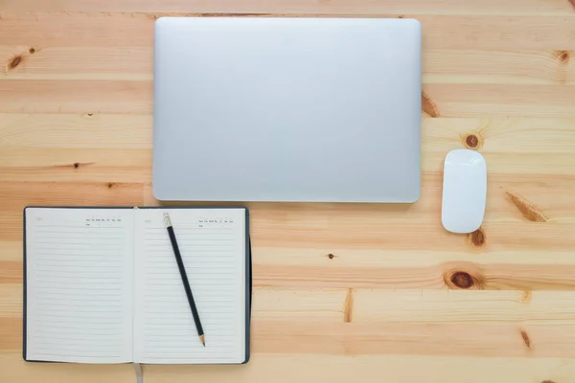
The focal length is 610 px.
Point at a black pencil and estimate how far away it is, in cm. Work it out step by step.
Pixel: (184, 278)
Edges: (165, 213), (204, 346)
Apparent span = sqrt((204 - 165)**2 + (346 - 213)**2) = 139 px
Actual span ~ 18.7 cm
Depth = focal length * actual span / apparent span = 610 * 18.7 / 139 = 82.1 cm
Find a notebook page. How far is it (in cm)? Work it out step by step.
Pixel: (80, 284)
Edges: (76, 210), (81, 361)
Apparent span = sqrt((81 - 76)**2 + (361 - 210)**2) = 151 px
Actual span ~ 20.7 cm
Depth = focal length * actual span / apparent span = 610 * 20.7 / 151 = 83.6 cm
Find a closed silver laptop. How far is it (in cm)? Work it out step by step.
Pixel: (287, 109)
Edges: (154, 107), (419, 111)
Apparent span = sqrt((419 - 154)**2 + (111 - 107)**2) = 265 px
Actual span ~ 35.2 cm
Depth = focal length * actual span / apparent span = 610 * 35.2 / 265 = 81.0 cm
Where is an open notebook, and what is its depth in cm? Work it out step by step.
Pixel: (136, 285)
Edges: (25, 285), (249, 285)
Apparent span = 249 - 25 = 224 px
Actual span ~ 30.5 cm
Depth = focal length * actual span / apparent span = 610 * 30.5 / 224 = 83.1 cm
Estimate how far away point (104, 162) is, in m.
0.844
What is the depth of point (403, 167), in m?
0.806
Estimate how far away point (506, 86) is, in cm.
83.7
